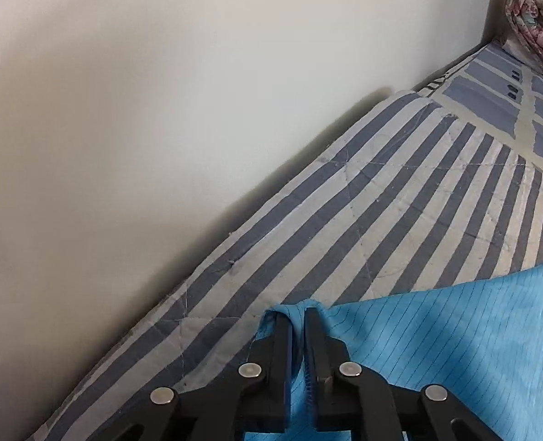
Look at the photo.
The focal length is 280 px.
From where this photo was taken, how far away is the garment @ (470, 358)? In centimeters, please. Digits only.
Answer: 9.8
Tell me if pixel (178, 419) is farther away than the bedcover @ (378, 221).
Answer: nope
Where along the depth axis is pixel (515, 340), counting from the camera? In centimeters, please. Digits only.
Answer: 10.2
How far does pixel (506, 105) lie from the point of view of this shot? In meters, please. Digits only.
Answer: 0.290
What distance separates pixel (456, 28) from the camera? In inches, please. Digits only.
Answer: 13.4
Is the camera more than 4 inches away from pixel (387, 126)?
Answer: yep
